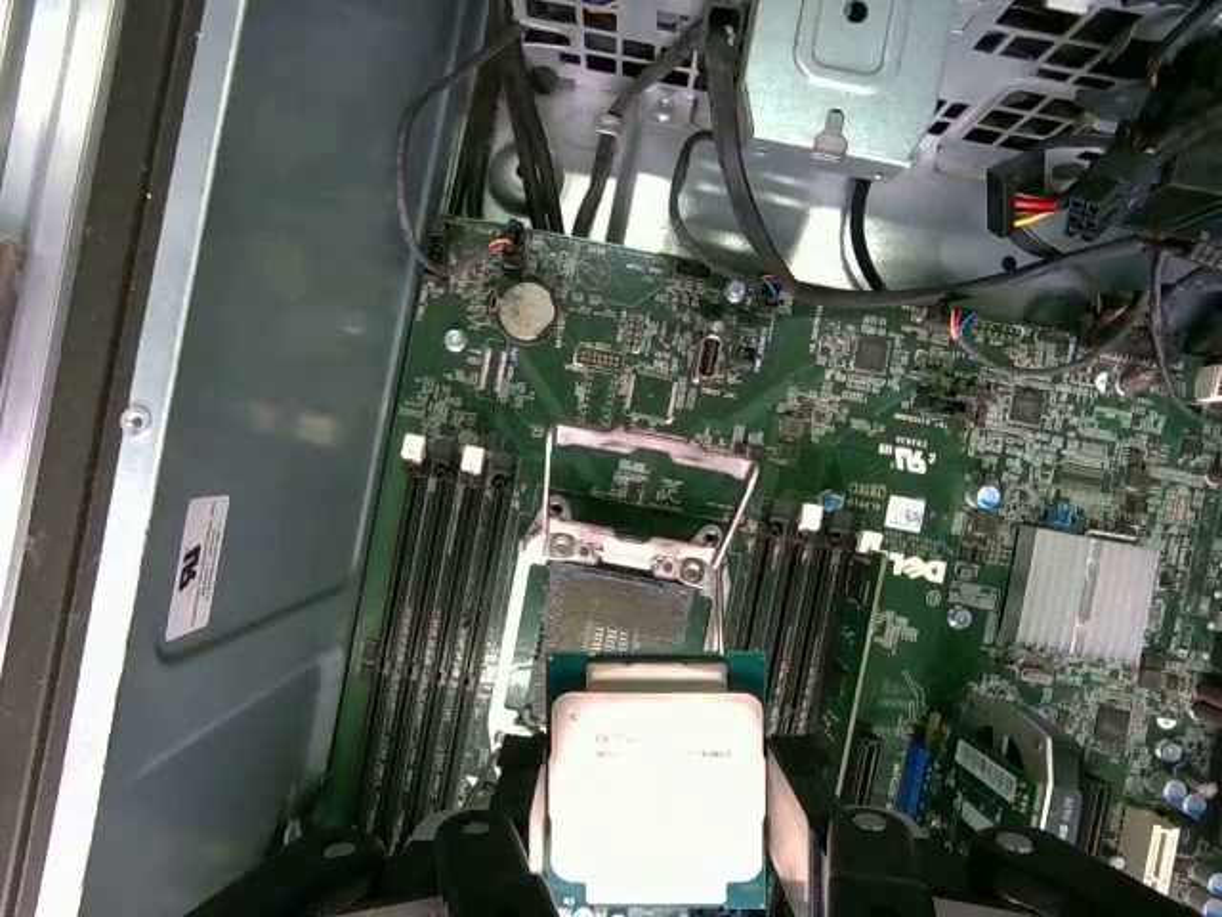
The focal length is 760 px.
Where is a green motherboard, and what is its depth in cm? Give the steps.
Location: (871, 428)
Opposite edges: (375, 523), (1208, 667)
Span in pixels = √((1208 - 375)² + (667 - 523)²) = 845 px
True span ≈ 30.2 cm
Depth = focal length · true span / span in pixels = 760 · 30.2 / 845 = 27.2 cm
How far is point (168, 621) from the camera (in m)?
0.154
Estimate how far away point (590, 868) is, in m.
0.146
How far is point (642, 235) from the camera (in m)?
0.283
